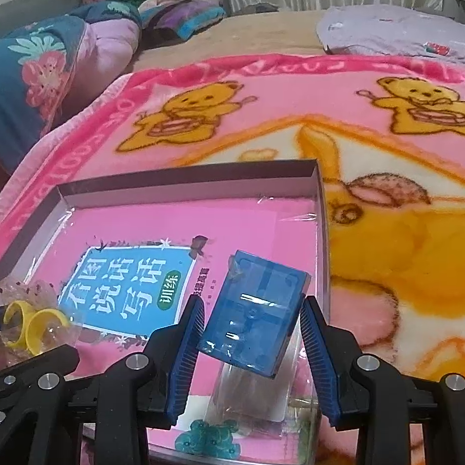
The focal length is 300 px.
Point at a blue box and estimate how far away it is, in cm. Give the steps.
Position in the image: (250, 325)
Opposite edges: (235, 365), (274, 262)
Span in the image = sqrt((274 - 235)**2 + (365 - 262)**2) = 110 px
True span ~ 4.1 cm
Depth = focal length * true span / span in the image = 300 * 4.1 / 110 = 11.2 cm
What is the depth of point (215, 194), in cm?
28.2
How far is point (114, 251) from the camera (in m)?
0.260
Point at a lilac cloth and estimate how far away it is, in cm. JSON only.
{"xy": [417, 33], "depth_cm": 67.5}
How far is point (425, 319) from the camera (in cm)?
17.1
